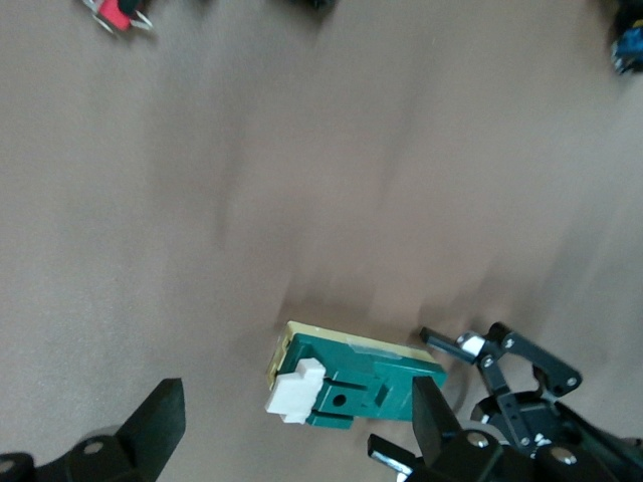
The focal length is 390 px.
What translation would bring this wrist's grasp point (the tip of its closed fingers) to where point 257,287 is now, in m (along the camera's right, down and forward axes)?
(-0.029, -0.032, 0.072)

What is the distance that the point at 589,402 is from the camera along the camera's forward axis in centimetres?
38.3

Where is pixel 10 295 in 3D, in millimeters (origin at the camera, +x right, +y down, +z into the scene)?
(-159, 27, 195)

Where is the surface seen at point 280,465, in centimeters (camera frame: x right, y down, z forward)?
(-3.2, 16.4, 28.4)

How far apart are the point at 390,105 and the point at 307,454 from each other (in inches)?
9.91

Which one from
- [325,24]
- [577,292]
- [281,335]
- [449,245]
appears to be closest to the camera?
[325,24]

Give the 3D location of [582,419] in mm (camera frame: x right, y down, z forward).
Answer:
(166, 114, 248)

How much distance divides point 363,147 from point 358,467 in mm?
251

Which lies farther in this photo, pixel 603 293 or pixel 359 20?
pixel 603 293

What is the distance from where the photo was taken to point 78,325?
21.0cm

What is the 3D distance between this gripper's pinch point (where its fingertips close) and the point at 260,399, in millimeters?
112

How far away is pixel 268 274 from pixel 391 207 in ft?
0.29

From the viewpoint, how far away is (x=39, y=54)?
170mm

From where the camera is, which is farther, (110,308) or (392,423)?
(392,423)

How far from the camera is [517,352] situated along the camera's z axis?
25.0 cm

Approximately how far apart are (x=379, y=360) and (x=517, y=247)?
0.14 metres

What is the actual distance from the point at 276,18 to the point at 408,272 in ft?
0.57

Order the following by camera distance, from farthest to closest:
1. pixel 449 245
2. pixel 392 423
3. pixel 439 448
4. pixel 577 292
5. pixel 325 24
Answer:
1. pixel 577 292
2. pixel 392 423
3. pixel 449 245
4. pixel 325 24
5. pixel 439 448

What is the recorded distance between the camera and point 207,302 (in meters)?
0.23

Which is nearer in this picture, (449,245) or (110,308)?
(110,308)

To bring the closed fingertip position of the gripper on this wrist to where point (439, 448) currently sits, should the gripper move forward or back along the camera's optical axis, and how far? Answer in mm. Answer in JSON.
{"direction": "back", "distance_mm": 51}

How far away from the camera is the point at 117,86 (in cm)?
18.2

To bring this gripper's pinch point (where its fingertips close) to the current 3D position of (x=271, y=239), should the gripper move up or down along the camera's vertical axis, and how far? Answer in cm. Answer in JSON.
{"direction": "up", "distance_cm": 6.2}

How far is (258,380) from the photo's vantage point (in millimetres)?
257

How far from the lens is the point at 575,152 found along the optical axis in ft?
0.93

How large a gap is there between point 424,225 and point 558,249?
0.13 meters

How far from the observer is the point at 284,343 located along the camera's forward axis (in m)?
0.25
